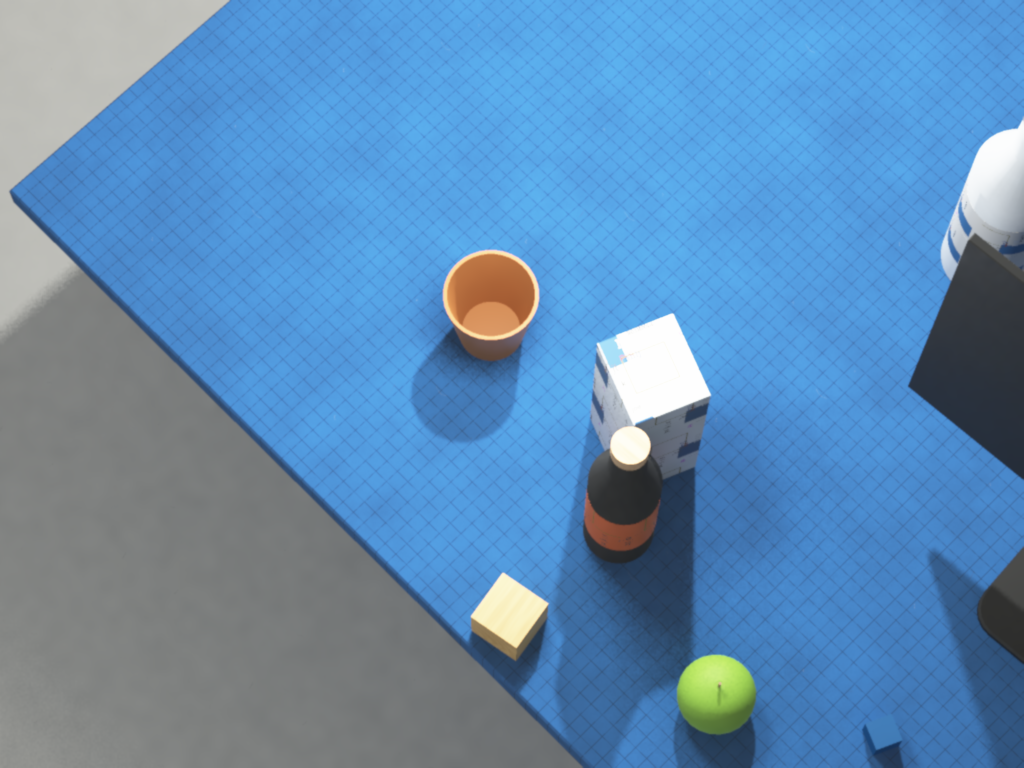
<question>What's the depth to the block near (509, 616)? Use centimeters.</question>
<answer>About 239 cm.</answer>
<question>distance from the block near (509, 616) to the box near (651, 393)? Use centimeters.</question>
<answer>About 23 cm.</answer>
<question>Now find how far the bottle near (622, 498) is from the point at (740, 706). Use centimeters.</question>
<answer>About 20 cm.</answer>
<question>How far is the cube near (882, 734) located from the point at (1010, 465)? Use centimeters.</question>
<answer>About 24 cm.</answer>
